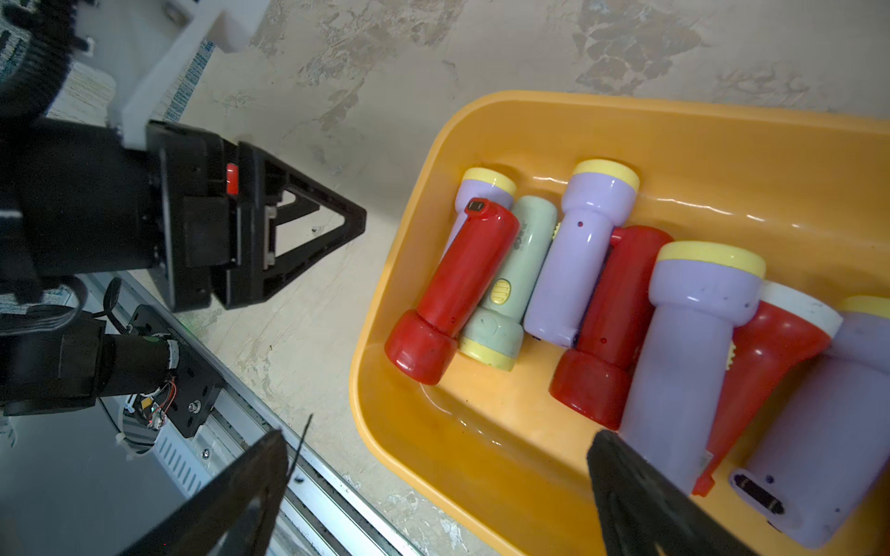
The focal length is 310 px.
you're the gripper. is the red flashlight at [422, 344] less than 0.2 m from your fingertips?
=> yes
sideways move needed to align with the pale green flashlight at [492, 332]?
=> 0.04 m right
Depth to the pale green flashlight at [492, 332], please.
=> 0.22 m
